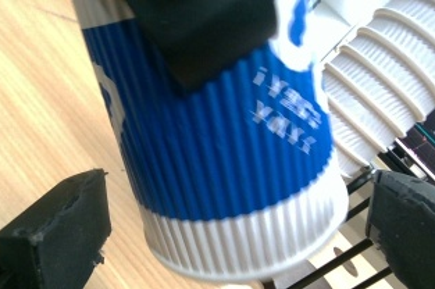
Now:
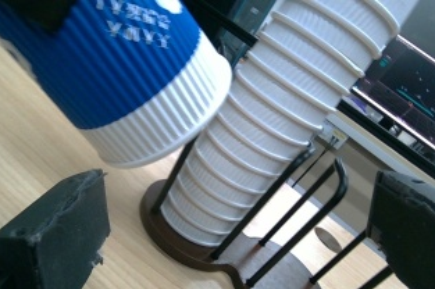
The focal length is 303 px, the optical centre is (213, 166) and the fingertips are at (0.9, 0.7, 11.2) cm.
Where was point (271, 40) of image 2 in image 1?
[360, 57]
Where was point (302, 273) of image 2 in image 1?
out of view
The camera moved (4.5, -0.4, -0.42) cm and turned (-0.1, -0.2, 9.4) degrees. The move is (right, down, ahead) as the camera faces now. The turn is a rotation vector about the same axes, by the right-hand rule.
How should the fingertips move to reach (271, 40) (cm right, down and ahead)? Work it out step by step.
Match in image 1: (360, 57)
Lens distortion: small
With the camera's turn undone = (360, 57) rotated by (0.1, 0.2, -9.4) degrees = (342, 34)
Shift in x = 342 - 271 = 71 px
Pixels from centre = 342 - 213 = 129 px
Depth = (focal length * move right - pixels from centre * move ahead) / shift = (303 * 4.5 - 129 * (-0.42)) / 71 = (1363.5 - (-54.18)) / 71 = 1417.68 / 71 = 20.0 cm
Right of the camera = (x - centre x) * depth / focal length = (271 - 213) * 20.0 / 303 = 3.8 cm
Down from the camera = (y - centre y) * depth / focal length = (40 - 166) * 20.0 / 303 = -8.3 cm
From the fingertips = (right, down, depth) - fingertips = (3.8, -8.3, 20.0) - (0.9, 0.7, 11.2) = (2.9, -9.0, 8.8) cm
Would closing now pinch that exact spot? no
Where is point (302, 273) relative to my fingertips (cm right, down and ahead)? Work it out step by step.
Match in image 1: out of view, so can't triangulate
Depth ≈ 30.9 cm
Right of the camera = (x - centre x) * depth / focal length = (302 - 213) * 30.9 / 303 = 9.1 cm
Down from the camera = (y - centre y) * depth / focal length = (273 - 166) * 30.9 / 303 = 10.9 cm
From the fingertips = (right, down, depth) - fingertips = (9.1, 10.9, 30.9) - (0.9, 0.7, 11.2) = (8.2, 10.2, 19.7) cm
Would closing now pinch that exact spot? no
